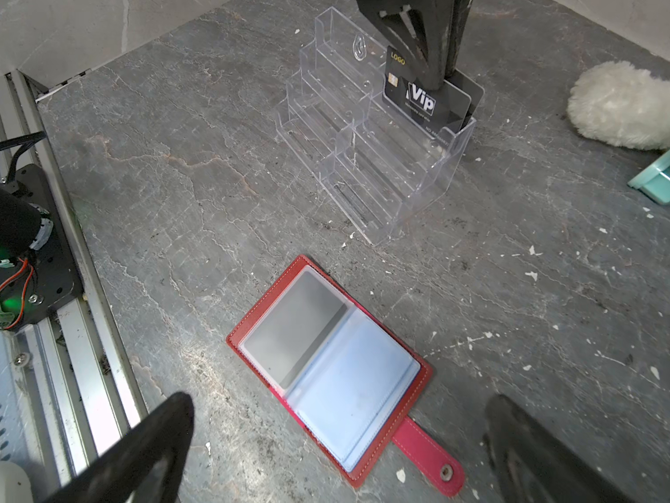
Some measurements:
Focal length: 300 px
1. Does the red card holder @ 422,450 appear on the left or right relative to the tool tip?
right
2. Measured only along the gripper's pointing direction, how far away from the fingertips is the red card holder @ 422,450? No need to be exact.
7 centimeters
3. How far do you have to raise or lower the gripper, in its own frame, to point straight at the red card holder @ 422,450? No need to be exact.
down 15 centimeters
